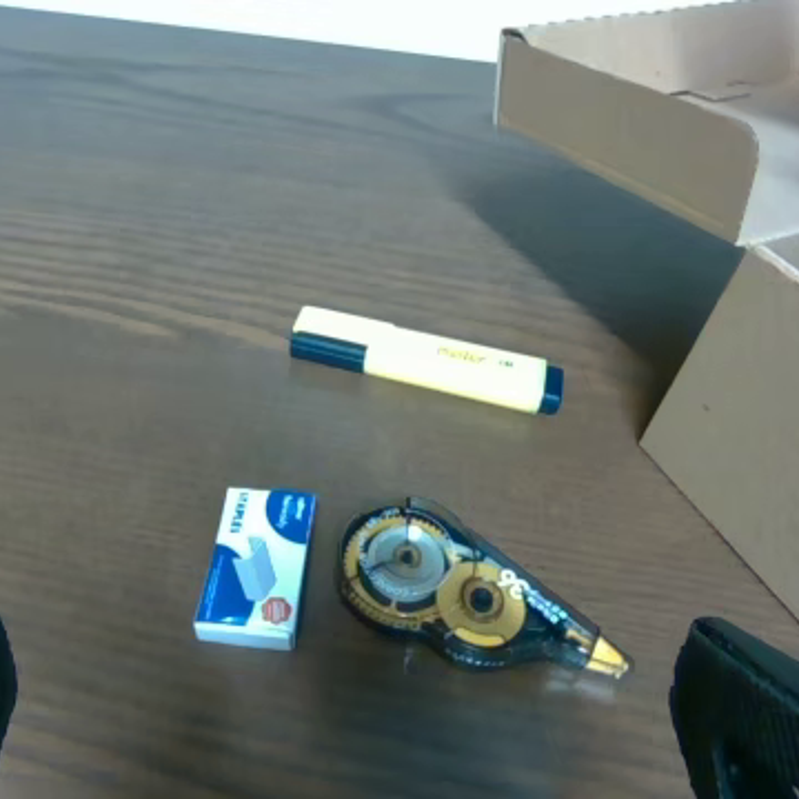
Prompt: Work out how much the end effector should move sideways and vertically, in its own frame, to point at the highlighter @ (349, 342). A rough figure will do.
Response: The gripper should go 0.01 metres right and 0.04 metres down.

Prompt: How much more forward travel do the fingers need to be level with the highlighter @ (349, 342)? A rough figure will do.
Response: It's 0.22 metres.

